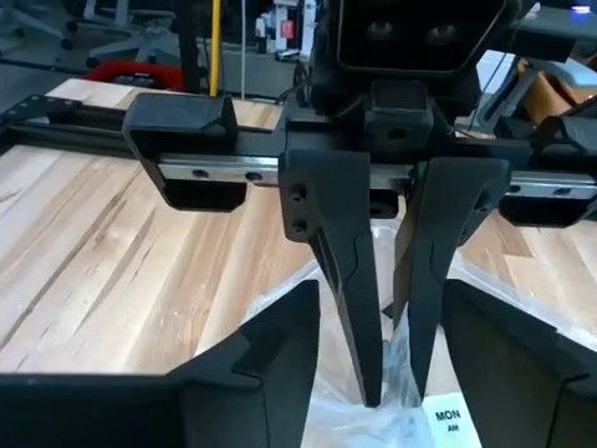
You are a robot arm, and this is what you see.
Query: What's the camera-distance offset of pixel (15,77) beyond pixel (40,261)? Reply in plain English.
Result: Something like 204.2 centimetres.
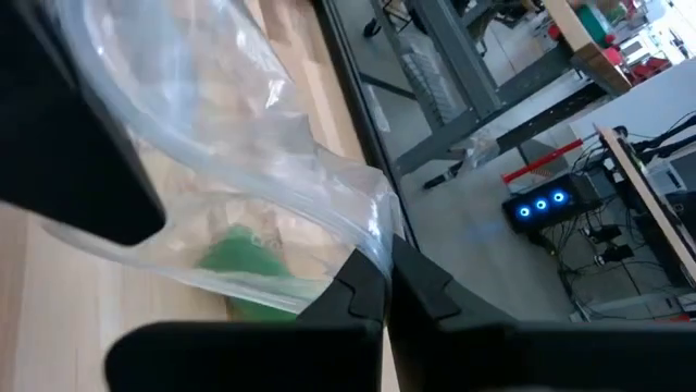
Query: What's the camera-distance offset of pixel (632,38) beyond pixel (506,220)? Reply in plain English.
Result: Something like 84.7 centimetres.
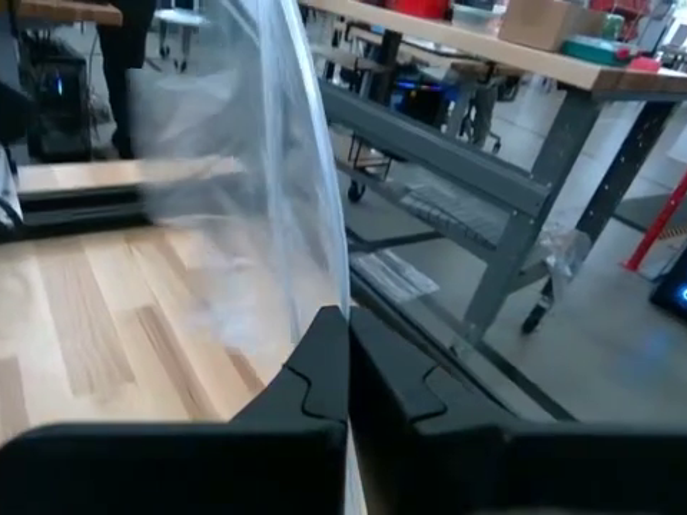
Query: What's the camera-distance offset of pixel (494,192) beyond pixel (329,408)? Reply in plain English.
Result: Something like 123.5 centimetres.
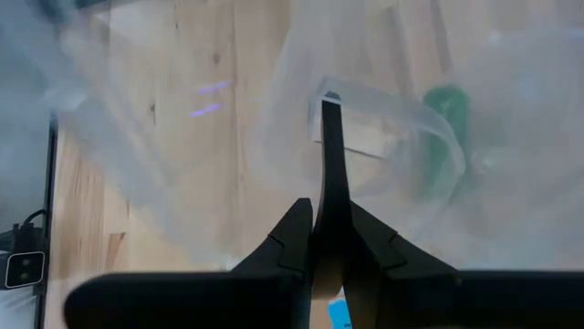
Query: What's the camera-distance offset of pixel (219,20) beyond pixel (441,215)? Reply in plain English.
Result: Something like 11.4 centimetres.
